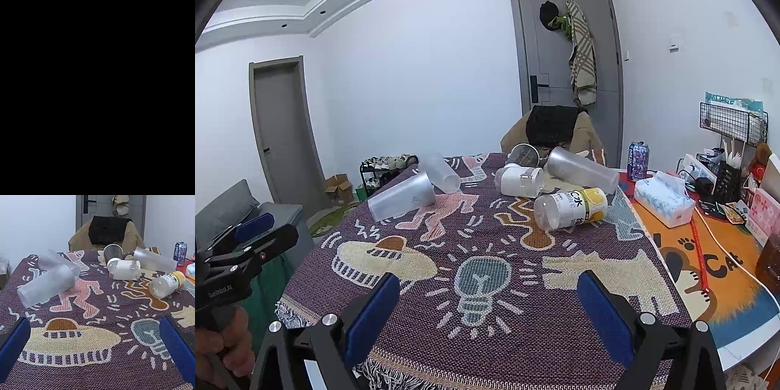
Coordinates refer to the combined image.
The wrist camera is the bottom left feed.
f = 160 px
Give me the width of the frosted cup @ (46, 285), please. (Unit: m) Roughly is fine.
0.07 m
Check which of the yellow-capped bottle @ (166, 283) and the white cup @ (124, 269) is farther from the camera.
the white cup
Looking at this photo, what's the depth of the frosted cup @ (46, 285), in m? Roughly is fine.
0.42 m
